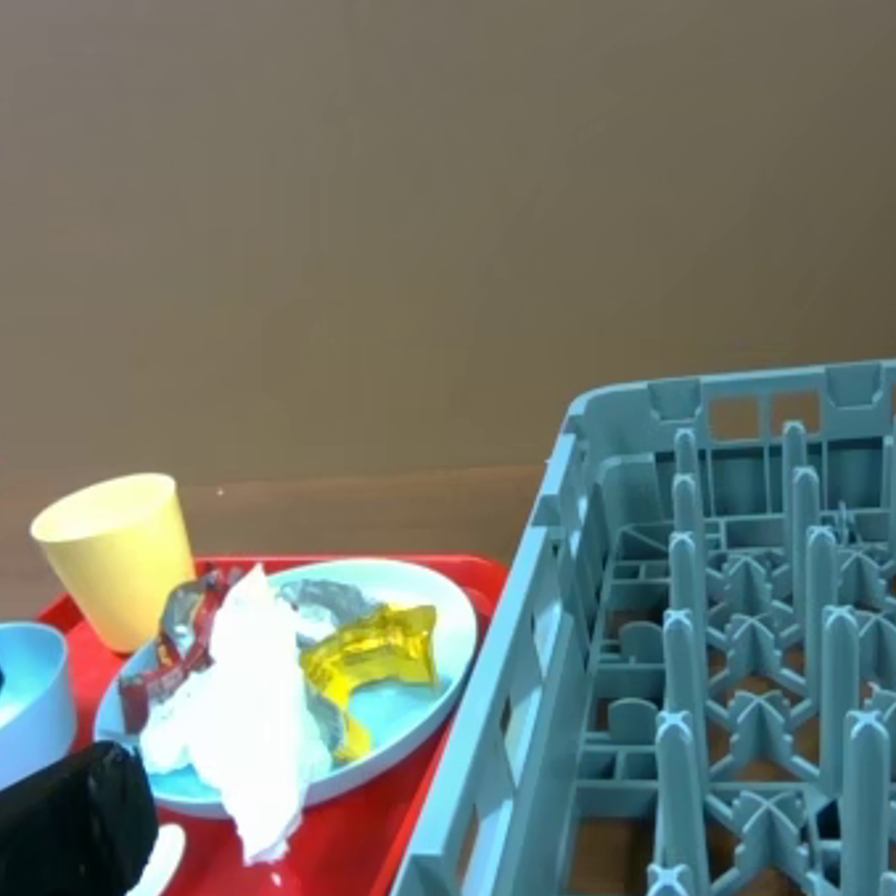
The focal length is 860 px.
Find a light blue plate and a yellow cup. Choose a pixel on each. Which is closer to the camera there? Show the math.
Light blue plate: pixel (400, 712), depth ≈ 38.3 cm
Yellow cup: pixel (112, 540), depth ≈ 44.1 cm
Comparison: 38.3 < 44.1
Closer: light blue plate
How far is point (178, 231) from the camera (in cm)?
62.9
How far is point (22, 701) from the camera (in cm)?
40.3
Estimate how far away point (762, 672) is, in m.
0.372
